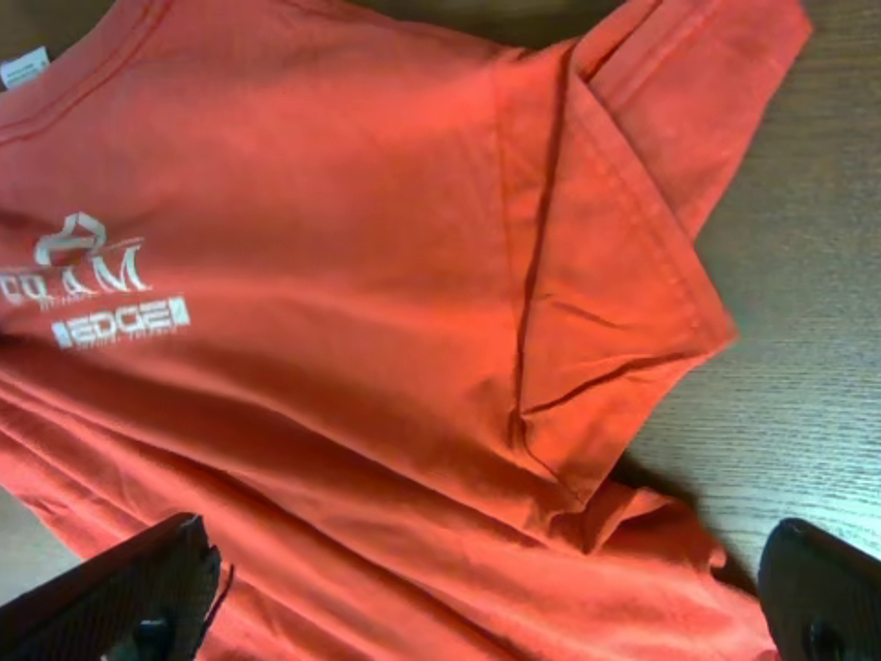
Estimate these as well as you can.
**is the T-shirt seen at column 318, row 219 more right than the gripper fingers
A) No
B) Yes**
A) No

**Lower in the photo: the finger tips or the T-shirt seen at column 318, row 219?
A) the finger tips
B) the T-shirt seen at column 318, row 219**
A) the finger tips

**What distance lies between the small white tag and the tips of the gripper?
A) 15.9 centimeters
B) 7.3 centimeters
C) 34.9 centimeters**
C) 34.9 centimeters

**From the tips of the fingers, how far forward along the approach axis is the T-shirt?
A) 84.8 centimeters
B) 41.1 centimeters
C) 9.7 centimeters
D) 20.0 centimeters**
D) 20.0 centimeters

